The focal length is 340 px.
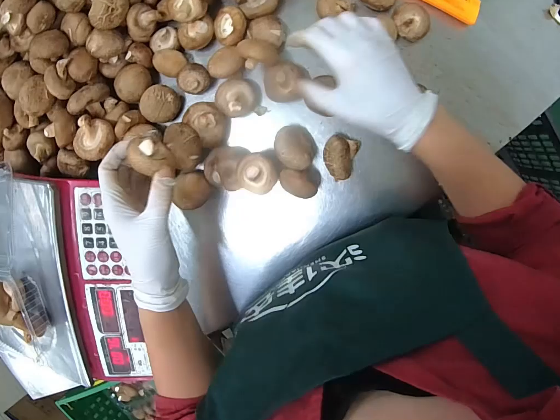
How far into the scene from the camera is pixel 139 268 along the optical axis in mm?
290

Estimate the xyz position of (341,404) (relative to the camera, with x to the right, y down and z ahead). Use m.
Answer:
(0.040, 0.133, 0.198)

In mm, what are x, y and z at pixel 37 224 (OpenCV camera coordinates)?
(-290, 28, 332)

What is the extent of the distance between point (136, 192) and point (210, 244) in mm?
205

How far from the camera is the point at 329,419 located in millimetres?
194

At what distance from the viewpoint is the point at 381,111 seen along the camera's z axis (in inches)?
10.56

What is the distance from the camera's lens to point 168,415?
0.316 meters

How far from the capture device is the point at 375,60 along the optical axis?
257 millimetres

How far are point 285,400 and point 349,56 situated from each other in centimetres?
27.1

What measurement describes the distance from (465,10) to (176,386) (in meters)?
0.540

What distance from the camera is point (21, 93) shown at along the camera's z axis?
1.012 feet

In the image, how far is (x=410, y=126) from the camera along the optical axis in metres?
0.267

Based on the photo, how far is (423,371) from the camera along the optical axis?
0.182 metres

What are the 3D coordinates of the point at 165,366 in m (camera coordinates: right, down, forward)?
(-0.119, 0.169, 0.318)

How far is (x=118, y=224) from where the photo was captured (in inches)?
11.11

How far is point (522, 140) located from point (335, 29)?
74.0 centimetres
